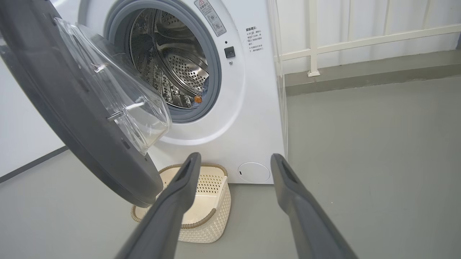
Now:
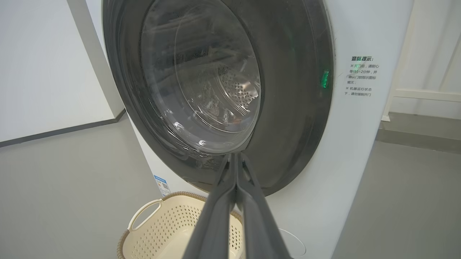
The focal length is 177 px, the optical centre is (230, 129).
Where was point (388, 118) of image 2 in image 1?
[318, 73]
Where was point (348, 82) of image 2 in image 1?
[249, 44]
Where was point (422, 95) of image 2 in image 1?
[338, 48]
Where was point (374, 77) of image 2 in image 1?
[261, 38]
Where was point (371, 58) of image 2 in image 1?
[255, 27]
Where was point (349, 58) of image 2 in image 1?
[245, 30]
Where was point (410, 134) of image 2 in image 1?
[336, 81]
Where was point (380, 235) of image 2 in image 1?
[320, 151]
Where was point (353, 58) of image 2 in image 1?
[246, 29]
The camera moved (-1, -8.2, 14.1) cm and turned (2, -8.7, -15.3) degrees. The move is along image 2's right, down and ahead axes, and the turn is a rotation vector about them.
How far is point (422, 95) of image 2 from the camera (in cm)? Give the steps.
Same point in image 1: (338, 48)
Lens distortion: too large to triangulate
Depth ~ 79.7 cm
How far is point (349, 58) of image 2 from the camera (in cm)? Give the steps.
Same point in image 1: (245, 30)
Lens distortion: small
With the camera's turn undone = (245, 30) rotated by (-2, 8.7, 15.3) degrees = (297, 46)
Parallax in x = 297 - 349 = -52 px
Pixels from centre = 297 - 230 = 67 px
Depth = (focal length * move right - pixels from centre * move ahead) / parallax = (177 * (-1) - 67 * 14.1) / (-52) = (-177 - 944.7) / (-52) = -1121.7 / (-52) = 21.6 cm
